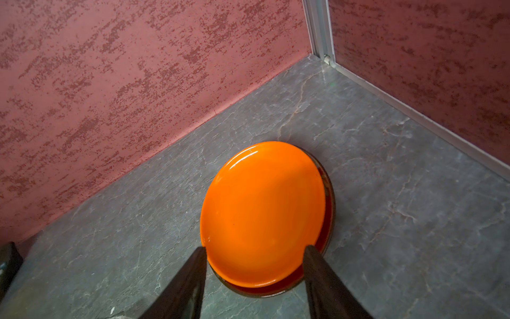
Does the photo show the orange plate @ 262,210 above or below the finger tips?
above

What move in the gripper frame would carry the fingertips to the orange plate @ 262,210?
1.1 cm right, 6.1 cm down, 10.1 cm forward

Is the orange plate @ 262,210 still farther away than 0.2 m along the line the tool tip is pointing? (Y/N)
N

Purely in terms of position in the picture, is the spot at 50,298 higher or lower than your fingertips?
lower

